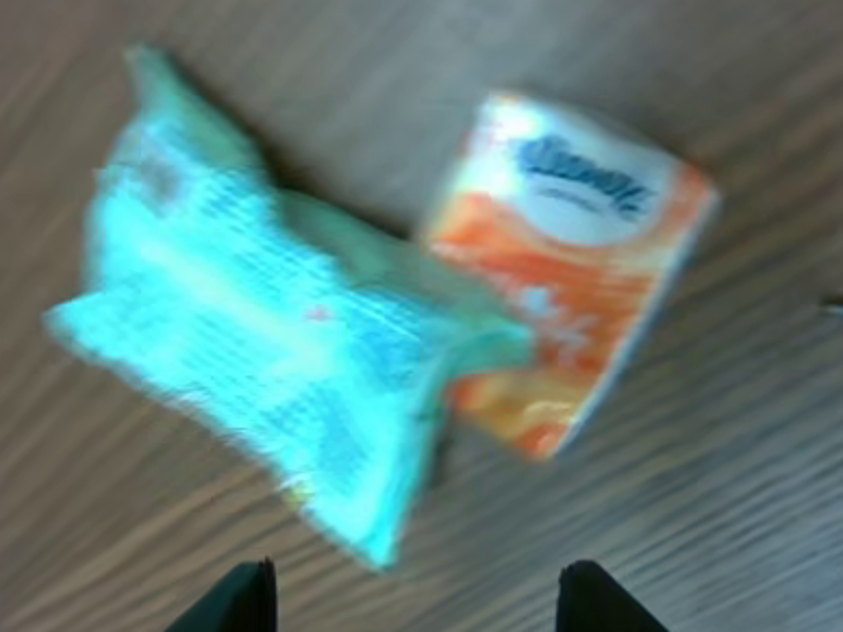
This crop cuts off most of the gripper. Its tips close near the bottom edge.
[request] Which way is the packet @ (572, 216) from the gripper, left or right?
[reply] Right.
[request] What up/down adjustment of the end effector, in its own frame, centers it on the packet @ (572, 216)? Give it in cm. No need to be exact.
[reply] 3 centimeters up.
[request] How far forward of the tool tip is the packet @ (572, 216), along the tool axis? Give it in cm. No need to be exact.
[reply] 8 centimeters.
